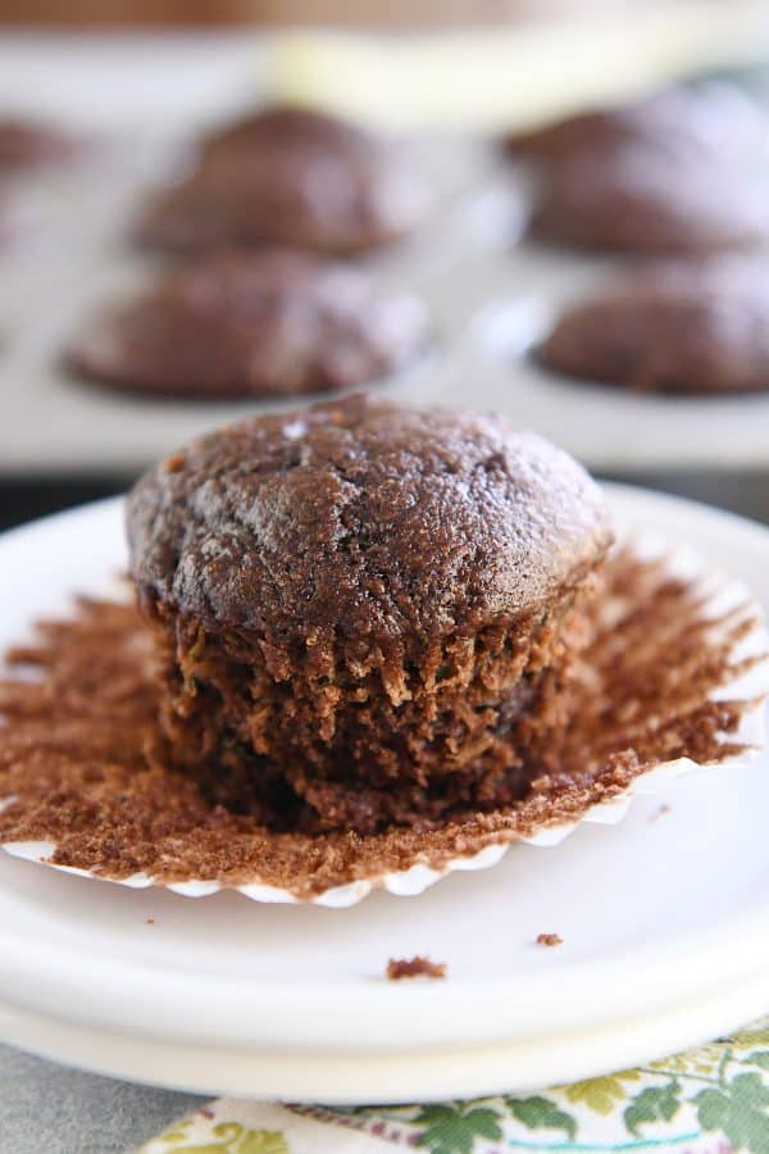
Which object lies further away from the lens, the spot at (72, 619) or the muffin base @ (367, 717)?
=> the spot at (72, 619)
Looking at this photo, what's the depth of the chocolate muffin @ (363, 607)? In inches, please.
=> 12.2 in
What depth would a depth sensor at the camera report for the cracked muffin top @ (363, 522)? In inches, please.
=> 12.5 in
